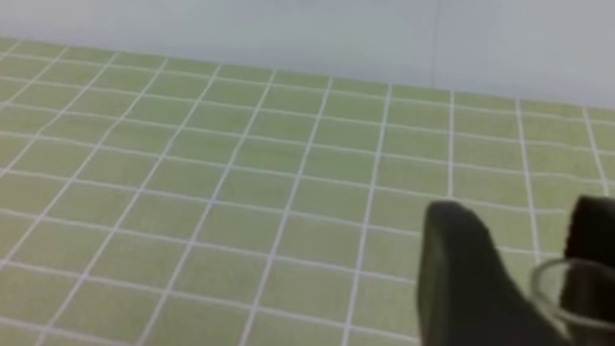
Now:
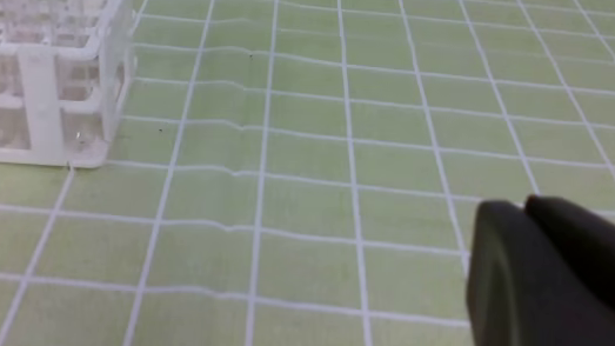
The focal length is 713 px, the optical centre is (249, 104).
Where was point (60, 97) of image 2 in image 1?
out of view
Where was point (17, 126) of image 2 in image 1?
out of view
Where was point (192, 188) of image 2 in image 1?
out of view
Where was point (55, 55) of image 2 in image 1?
out of view
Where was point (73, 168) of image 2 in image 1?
out of view
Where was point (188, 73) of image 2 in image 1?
out of view
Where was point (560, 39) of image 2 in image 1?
out of view
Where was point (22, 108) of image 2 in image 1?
out of view
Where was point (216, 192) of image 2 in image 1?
out of view
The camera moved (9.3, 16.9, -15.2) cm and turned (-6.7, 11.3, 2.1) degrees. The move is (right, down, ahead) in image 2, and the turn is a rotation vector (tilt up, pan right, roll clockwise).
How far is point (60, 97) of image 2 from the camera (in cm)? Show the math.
In image 1: out of view, so can't triangulate
Estimated depth ≈ 40.3 cm
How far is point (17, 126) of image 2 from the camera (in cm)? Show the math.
In image 1: out of view, so can't triangulate
Estimated depth ≈ 41.3 cm
